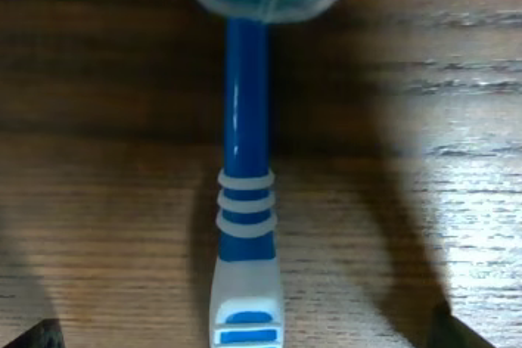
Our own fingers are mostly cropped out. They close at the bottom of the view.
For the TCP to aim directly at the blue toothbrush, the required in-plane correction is 0.4 cm right and 1.5 cm up.
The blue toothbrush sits 8.1 cm from the camera.
